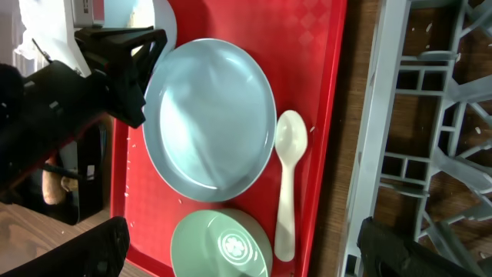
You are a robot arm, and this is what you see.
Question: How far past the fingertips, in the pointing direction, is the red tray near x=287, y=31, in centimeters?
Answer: 20.3 centimeters

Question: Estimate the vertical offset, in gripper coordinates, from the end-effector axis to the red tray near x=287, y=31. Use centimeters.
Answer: up by 6.5 centimeters

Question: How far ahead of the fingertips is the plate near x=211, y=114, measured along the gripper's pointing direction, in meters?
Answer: 0.211 meters

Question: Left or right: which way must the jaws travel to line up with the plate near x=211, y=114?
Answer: left

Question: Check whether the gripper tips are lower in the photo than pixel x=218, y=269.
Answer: no

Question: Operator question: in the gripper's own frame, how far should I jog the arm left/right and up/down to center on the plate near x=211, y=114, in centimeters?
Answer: left by 4.0 centimeters, down by 2.7 centimeters

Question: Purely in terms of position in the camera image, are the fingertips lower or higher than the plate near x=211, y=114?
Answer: lower

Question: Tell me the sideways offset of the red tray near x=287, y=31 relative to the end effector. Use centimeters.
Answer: right by 4.4 centimeters

